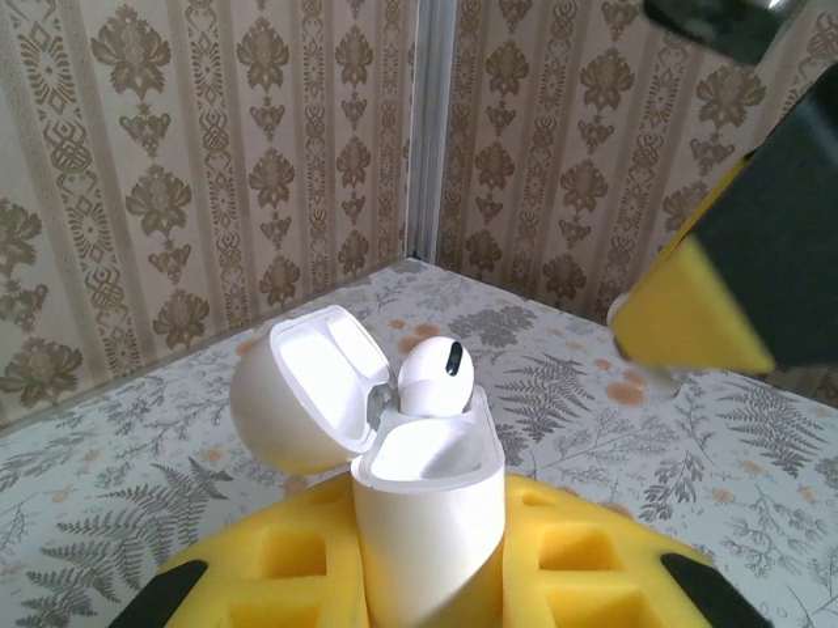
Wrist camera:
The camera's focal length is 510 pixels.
the lid grasp width: 22 millimetres
closest to lens, the white earbud at (437,372) or the lid: The lid
